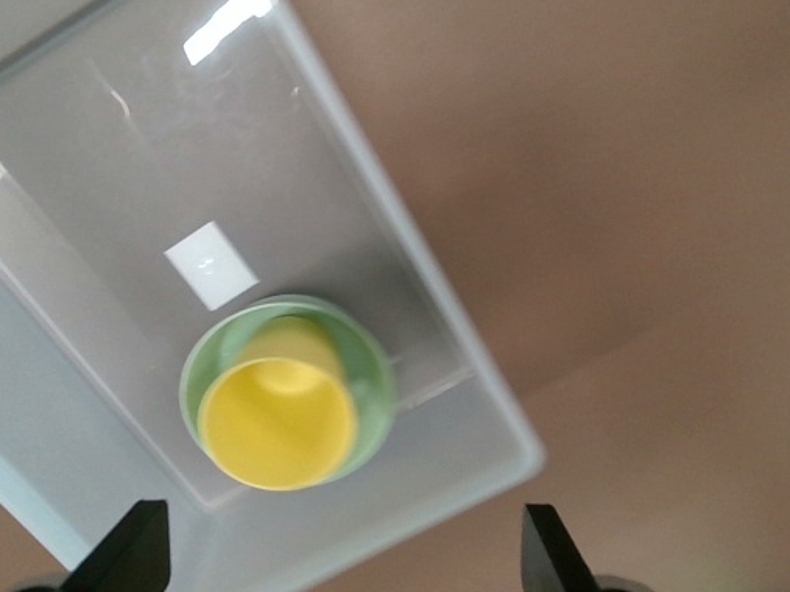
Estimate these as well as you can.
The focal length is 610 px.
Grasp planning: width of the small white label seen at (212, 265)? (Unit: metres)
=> 0.034 metres
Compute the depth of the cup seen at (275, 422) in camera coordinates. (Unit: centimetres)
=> 33.1 centimetres
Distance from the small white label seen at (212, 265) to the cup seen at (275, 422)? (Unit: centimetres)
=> 10.1 centimetres
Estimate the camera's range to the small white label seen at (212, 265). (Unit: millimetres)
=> 359 millimetres
